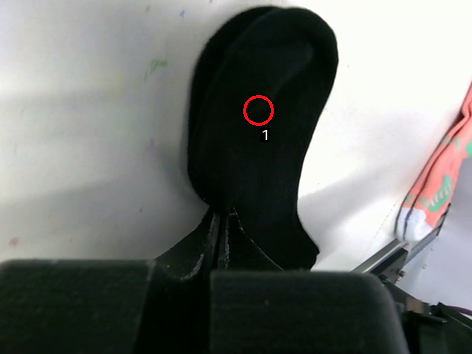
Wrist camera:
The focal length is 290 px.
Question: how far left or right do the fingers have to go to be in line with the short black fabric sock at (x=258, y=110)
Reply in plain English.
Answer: That's 1.7 cm right.

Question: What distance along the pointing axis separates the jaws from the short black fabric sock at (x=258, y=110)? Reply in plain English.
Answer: 3.4 cm more.

